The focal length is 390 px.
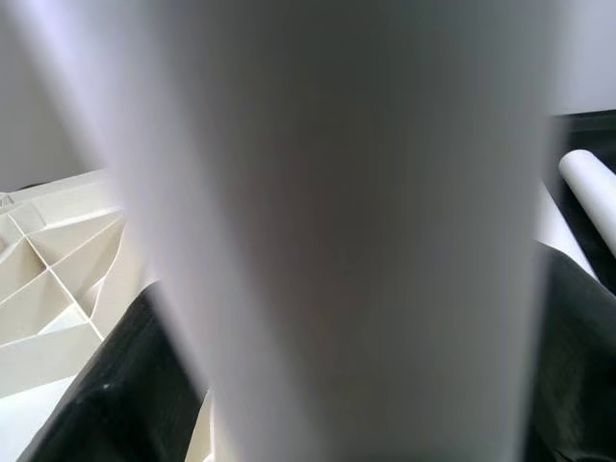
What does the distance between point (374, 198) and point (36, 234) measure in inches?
12.58

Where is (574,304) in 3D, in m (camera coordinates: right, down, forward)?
(0.044, 0.013, 0.063)

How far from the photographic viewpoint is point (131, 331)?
6.7 cm

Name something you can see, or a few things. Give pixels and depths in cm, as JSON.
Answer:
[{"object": "leg", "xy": [337, 232], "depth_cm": 5.0}]

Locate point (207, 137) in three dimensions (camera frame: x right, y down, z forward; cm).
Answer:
(-1.3, -1.1, 4.9)

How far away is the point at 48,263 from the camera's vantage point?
26.4 cm

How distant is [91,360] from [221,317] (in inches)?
0.98

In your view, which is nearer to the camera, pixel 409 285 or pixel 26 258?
pixel 409 285

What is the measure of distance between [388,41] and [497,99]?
0.050ft

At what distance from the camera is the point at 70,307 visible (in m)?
0.24

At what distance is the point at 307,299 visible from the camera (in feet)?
0.18

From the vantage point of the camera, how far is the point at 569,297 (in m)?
0.06

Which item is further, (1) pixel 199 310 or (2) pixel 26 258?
(2) pixel 26 258

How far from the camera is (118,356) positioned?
0.06m

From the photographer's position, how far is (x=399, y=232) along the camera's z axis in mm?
50

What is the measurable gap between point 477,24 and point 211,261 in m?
0.05

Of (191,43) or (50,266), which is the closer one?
(191,43)

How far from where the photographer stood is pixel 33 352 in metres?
0.19
